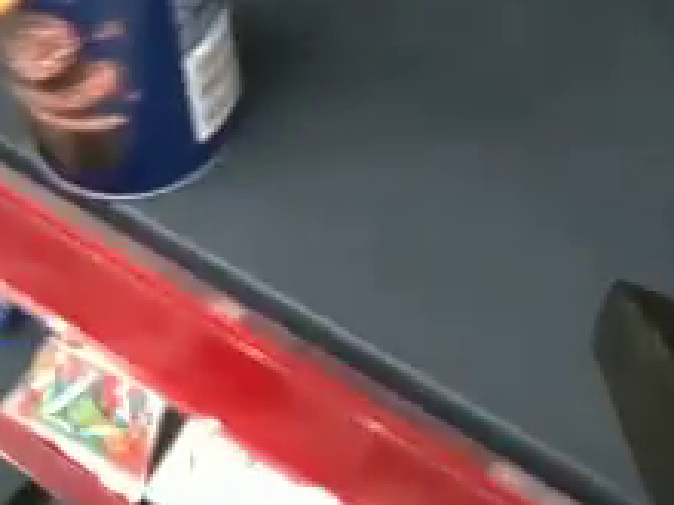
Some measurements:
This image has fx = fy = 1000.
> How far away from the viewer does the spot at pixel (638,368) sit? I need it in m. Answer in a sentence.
In this image, the depth of the spot at pixel (638,368) is roughly 0.124 metres.
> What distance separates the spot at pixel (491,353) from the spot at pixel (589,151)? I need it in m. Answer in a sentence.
Measured point to point, the spot at pixel (491,353) and the spot at pixel (589,151) are 0.070 metres apart.
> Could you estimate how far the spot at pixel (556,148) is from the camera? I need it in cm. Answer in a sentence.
The distance between the lens and the spot at pixel (556,148) is 29.9 centimetres.
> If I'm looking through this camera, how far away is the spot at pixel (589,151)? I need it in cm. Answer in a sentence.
In camera coordinates, the spot at pixel (589,151) has a depth of 29.9 centimetres.
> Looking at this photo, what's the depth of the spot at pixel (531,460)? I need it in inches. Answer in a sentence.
Along the camera's viewing axis, the spot at pixel (531,460) is 9.8 inches out.
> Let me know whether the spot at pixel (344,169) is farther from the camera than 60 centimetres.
no
